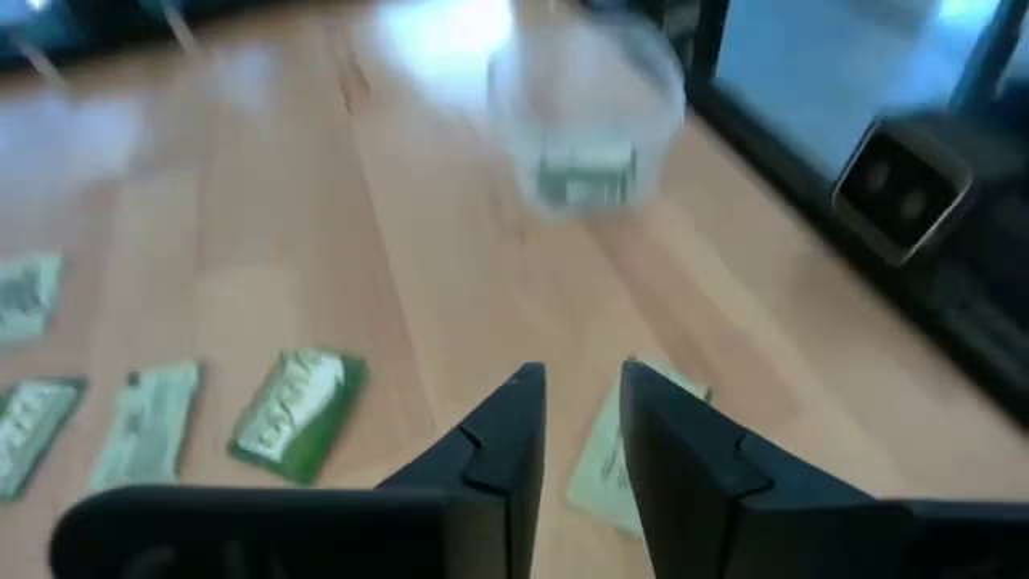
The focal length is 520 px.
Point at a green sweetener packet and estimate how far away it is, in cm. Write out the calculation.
Pixel: (291, 423)
Opposite edges: (268, 469), (326, 350)
Size in the image = sqrt((326 - 268)**2 + (469 - 350)**2) = 132 px
Physical size ~ 4.9 cm
Distance from the camera = focal length * physical size / size in the image = 520 * 4.9 / 132 = 19.3 cm
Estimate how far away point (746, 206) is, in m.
0.26
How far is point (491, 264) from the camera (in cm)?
24.5
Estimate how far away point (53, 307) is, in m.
0.25
